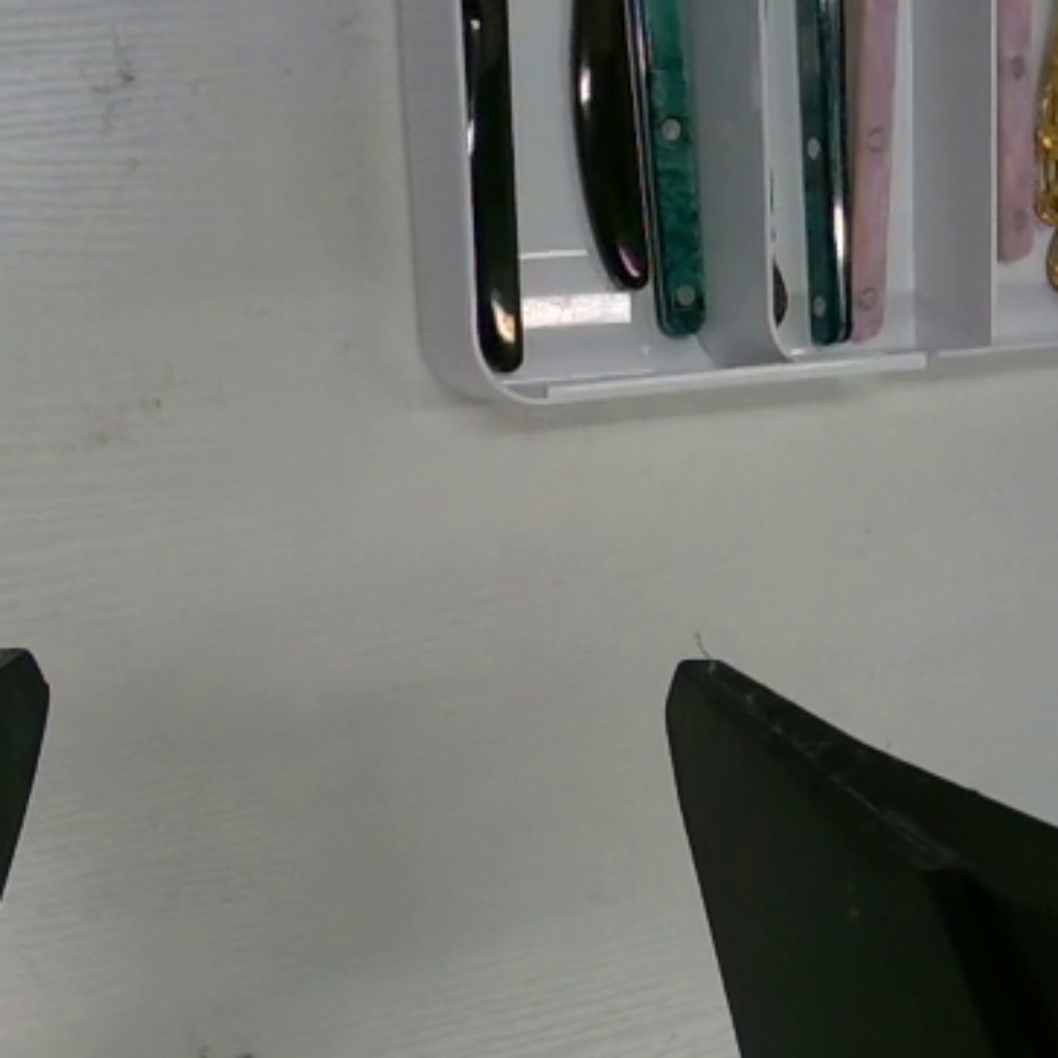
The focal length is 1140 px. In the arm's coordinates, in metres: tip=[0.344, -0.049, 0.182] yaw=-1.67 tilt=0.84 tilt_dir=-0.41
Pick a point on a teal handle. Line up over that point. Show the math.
Teal handle: pixel (658, 126)
Going straight down, the gripper lands at: (185, 555)
Error right in the image ≈ 0.129 m
Error up in the image ≈ 0.118 m
Image right, in the arm's axes = (cos(yaw), sin(yaw)) = (cos(-1.67), sin(-1.67)) = (-0.099, -0.995)
Image up, in the arm's axes = (-sin(yaw), cos(yaw)) = (0.995, -0.099)
Move = error right × image right + error up × image up = 0.129 × (-0.099, -0.995) + 0.118 × (0.995, -0.099) = (0.105, -0.140) m
Goal = tip + move = (0.344, -0.049) + (0.105, -0.140) = (0.449, -0.189) m
Length of the move = √(0.105² + (-0.140)²) = 0.175 m
Lined up before moving (within 0.02 m)? 0.175 ≥ 0.02, so no
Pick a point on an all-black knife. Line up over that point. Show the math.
All-black knife: pixel (486, 97)
Going straight down, the gripper lands at: (185, 555)
Error right in the image ≈ 0.079 m
Error up in the image ≈ 0.121 m
Image right, in the arm's axes = (cos(yaw), sin(yaw)) = (cos(-1.67), sin(-1.67)) = (-0.099, -0.995)
Image up, in the arm's axes = (-sin(yaw), cos(yaw)) = (0.995, -0.099)
Move = error right × image right + error up × image up = 0.079 × (-0.099, -0.995) + 0.121 × (0.995, -0.099) = (0.113, -0.091) m
Goal = tip + move = (0.344, -0.049) + (0.113, -0.091) = (0.457, -0.140) m
Length of the move = √(0.113² + (-0.091)²) = 0.145 m
Lined up before moving (within 0.02 m)? 0.145 ≥ 0.02, so no
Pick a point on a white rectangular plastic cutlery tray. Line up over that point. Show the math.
White rectangular plastic cutlery tray: pixel (417, 97)
Going straight down, the gripper lands at: (185, 555)
Error right in the image ≈ 0.061 m
Error up in the image ≈ 0.122 m
Image right, in the arm's axes = (cos(yaw), sin(yaw)) = (cos(-1.67), sin(-1.67)) = (-0.099, -0.995)
Image up, in the arm's axes = (-sin(yaw), cos(yaw)) = (0.995, -0.099)
Move = error right × image right + error up × image up = 0.061 × (-0.099, -0.995) + 0.122 × (0.995, -0.099) = (0.115, -0.073) m
Goal = tip + move = (0.344, -0.049) + (0.115, -0.073) = (0.459, -0.122) m
Length of the move = √(0.115² + (-0.073)²) = 0.136 m
Lined up before moving (within 0.02 m)? 0.136 ≥ 0.02, so no
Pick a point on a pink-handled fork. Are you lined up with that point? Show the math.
Pink-handled fork: pixel (870, 126)
Going straight down, the gripper lands at: (185, 555)
Error right in the image ≈ 0.196 m
Error up in the image ≈ 0.123 m
Image right, in the arm's axes = (cos(yaw), sin(yaw)) = (cos(-1.67), sin(-1.67)) = (-0.099, -0.995)
Image up, in the arm's axes = (-sin(yaw), cos(yaw)) = (0.995, -0.099)
Move = error right × image right + error up × image up = 0.196 × (-0.099, -0.995) + 0.123 × (0.995, -0.099) = (0.103, -0.207) m
Goal = tip + move = (0.344, -0.049) + (0.103, -0.207) = (0.447, -0.256) m
Length of the move = √(0.103² + (-0.207)²) = 0.231 m
Lined up (within 0.02 m)? 0.231 ≥ 0.02, so no
